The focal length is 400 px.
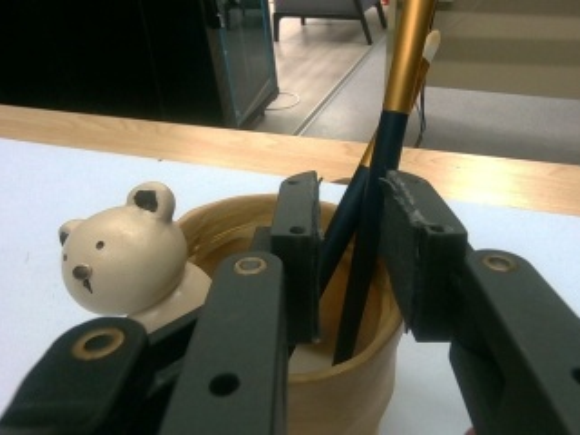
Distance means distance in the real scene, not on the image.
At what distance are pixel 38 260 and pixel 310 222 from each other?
22.1 centimetres

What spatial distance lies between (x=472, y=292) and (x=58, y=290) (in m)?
0.219

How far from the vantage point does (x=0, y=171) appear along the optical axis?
33.2 centimetres

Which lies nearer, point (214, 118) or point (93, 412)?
point (93, 412)

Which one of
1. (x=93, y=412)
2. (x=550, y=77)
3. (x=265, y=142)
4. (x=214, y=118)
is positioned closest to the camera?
(x=93, y=412)

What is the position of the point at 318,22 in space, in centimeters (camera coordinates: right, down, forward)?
(26.5, -179.2, 360.1)

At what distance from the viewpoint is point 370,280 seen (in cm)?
10.2

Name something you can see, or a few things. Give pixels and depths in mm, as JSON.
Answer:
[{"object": "pot", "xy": [339, 381], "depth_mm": 84}, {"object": "pen", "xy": [365, 249], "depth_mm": 101}]

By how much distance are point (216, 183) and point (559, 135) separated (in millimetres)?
1901

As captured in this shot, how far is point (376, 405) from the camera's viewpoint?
10.5 cm

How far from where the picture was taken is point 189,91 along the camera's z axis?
4.537ft

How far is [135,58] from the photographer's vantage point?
126.5cm

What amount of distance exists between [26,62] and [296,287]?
4.894 ft

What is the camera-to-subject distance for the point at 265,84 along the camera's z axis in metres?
1.961

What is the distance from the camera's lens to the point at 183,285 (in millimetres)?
97

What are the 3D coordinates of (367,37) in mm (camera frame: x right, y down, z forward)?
(604, -1403, 3015)

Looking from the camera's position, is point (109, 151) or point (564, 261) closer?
point (564, 261)

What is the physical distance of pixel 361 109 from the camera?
2.006 metres
